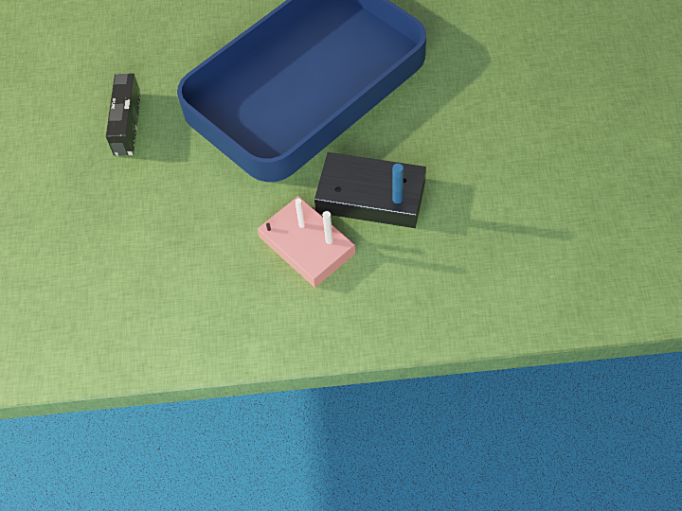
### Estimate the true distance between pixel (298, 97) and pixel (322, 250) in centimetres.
21.3 centimeters

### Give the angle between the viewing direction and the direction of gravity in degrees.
31 deg

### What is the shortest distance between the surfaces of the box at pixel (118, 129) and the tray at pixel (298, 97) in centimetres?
5.1 centimeters

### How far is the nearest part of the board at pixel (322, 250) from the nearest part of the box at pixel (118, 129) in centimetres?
18.1 centimeters

